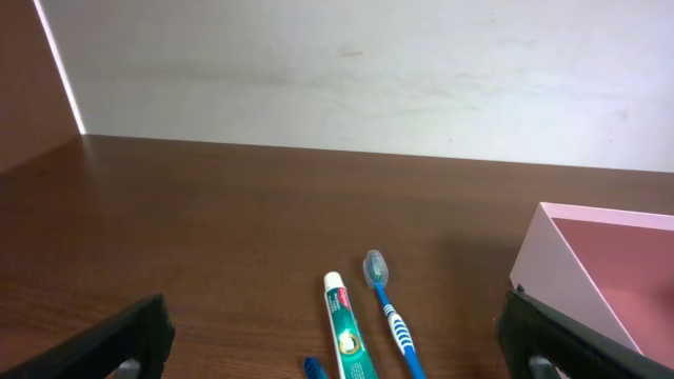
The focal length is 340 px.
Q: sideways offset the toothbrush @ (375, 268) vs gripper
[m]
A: right: 0.037 meters
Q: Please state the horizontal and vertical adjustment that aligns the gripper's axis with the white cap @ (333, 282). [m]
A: left: 0.004 meters; down: 0.139 meters
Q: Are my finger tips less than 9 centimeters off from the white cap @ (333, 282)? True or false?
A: false
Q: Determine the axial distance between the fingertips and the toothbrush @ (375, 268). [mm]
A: 192 millimeters
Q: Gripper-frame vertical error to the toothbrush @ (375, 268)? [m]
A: down: 0.141 meters
